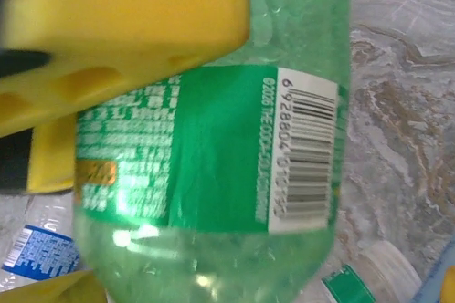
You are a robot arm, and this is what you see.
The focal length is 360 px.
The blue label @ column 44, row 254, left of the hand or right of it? left
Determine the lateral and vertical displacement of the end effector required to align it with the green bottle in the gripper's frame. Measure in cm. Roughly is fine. 1 centimeter to the left / 4 centimeters up
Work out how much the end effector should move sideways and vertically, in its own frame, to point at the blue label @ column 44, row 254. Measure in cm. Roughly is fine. 20 centimeters left; 14 centimeters down
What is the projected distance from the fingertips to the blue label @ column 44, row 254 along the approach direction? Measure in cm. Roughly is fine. 17 centimeters
